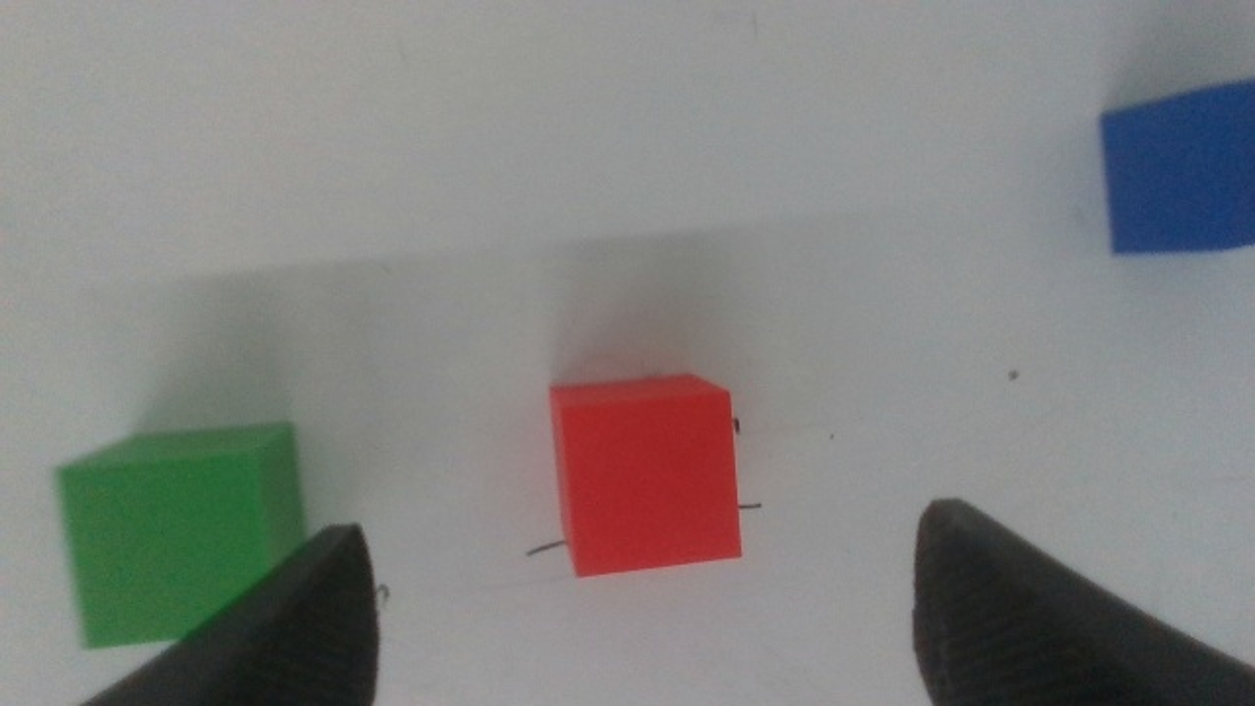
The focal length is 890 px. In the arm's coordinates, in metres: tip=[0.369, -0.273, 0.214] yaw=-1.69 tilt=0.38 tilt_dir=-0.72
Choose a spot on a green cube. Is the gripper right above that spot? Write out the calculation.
Green cube: at (183, 530)
Spot straight below the gripper: (526, 424)
Error right in the image ~ -0.094 m
Error up in the image ~ -0.016 m
Image right, in the arm's axes = (cos(yaw), sin(yaw)) = (cos(-1.69), sin(-1.69)) = (-0.119, -0.993)
Image up, in the arm's axes = (-sin(yaw), cos(yaw)) = (0.993, -0.119)
Move = error right * image right + error up * image up = -0.094 * (-0.119, -0.993) + (-0.016) * (0.993, -0.119) = (-0.005, 0.095) m
Goal = tip + move = (0.369, -0.273) + (-0.005, 0.095) = (0.364, -0.178) m
Length of the move = sqrt((-0.005)**2 + 0.095**2) = 0.095 m
Lined up (within 0.02 m)? 0.095 >= 0.02, so no
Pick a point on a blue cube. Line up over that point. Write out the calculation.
Blue cube: at (1177, 165)
Spot straight below the gripper: (526, 424)
Error right in the image ~ 0.217 m
Error up in the image ~ 0.078 m
Image right, in the arm's axes = (cos(yaw), sin(yaw)) = (cos(-1.69), sin(-1.69)) = (-0.119, -0.993)
Image up, in the arm's axes = (-sin(yaw), cos(yaw)) = (0.993, -0.119)
Move = error right * image right + error up * image up = 0.217 * (-0.119, -0.993) + 0.078 * (0.993, -0.119) = (0.052, -0.225) m
Goal = tip + move = (0.369, -0.273) + (0.052, -0.225) = (0.421, -0.498) m
Length of the move = sqrt(0.052**2 + (-0.225)**2) = 0.231 m
Lined up before the move (within 0.02 m)? 0.231 >= 0.02, so no
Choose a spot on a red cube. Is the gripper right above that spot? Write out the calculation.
Red cube: at (646, 471)
Spot straight below the gripper: (526, 424)
Error right in the image ~ 0.026 m
Error up in the image ~ -0.007 m
Image right, in the arm's axes = (cos(yaw), sin(yaw)) = (cos(-1.69), sin(-1.69)) = (-0.119, -0.993)
Image up, in the arm's axes = (-sin(yaw), cos(yaw)) = (0.993, -0.119)
Move = error right * image right + error up * image up = 0.026 * (-0.119, -0.993) + (-0.007) * (0.993, -0.119) = (-0.010, -0.025) m
Goal = tip + move = (0.369, -0.273) + (-0.010, -0.025) = (0.359, -0.298) m
Length of the move = sqrt((-0.010)**2 + (-0.025)**2) = 0.027 m
Lined up (within 0.02 m)? 0.027 >= 0.02, so no
